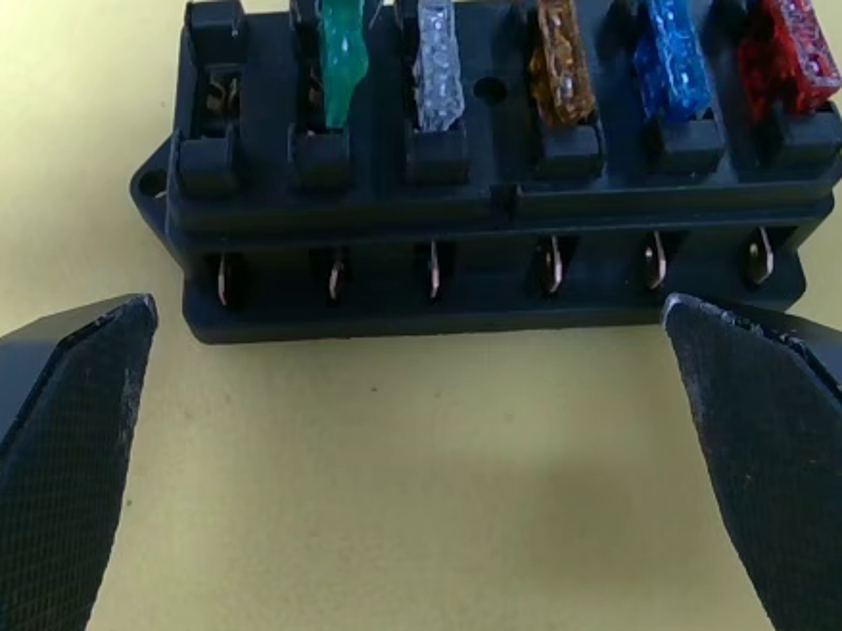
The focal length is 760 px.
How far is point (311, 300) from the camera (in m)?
0.113
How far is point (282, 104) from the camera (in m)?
0.107
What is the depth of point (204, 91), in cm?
11.1
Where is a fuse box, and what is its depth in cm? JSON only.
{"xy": [605, 160], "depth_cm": 10.2}
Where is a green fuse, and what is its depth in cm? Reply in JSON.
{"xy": [346, 60], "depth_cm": 9.4}
